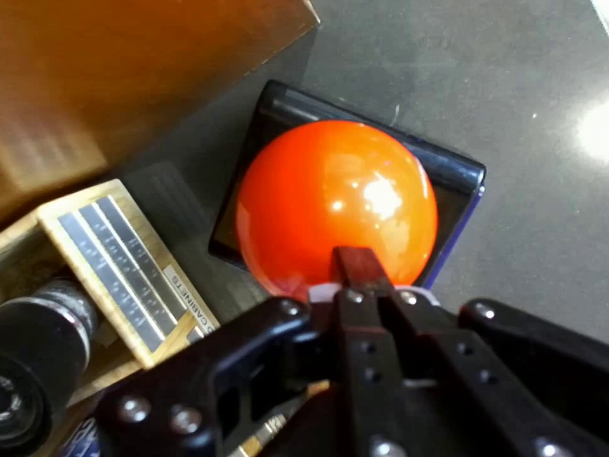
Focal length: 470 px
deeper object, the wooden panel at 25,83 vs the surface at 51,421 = surface at 51,421
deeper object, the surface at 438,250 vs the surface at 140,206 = surface at 140,206
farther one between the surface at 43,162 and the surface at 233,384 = surface at 43,162
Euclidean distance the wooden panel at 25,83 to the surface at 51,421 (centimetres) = 15.5
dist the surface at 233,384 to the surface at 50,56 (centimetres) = 8.9
